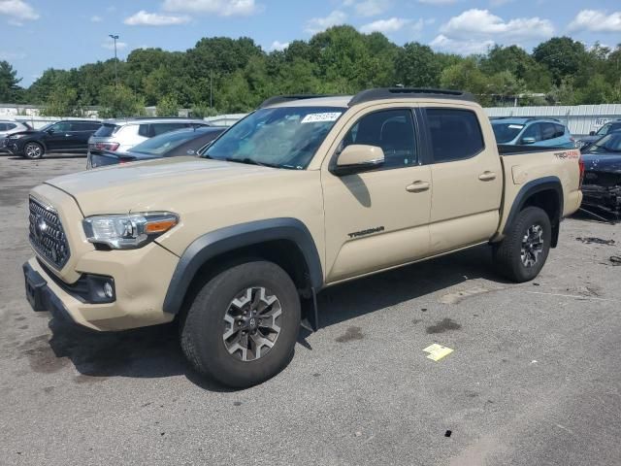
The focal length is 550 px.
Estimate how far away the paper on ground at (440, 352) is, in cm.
425.8
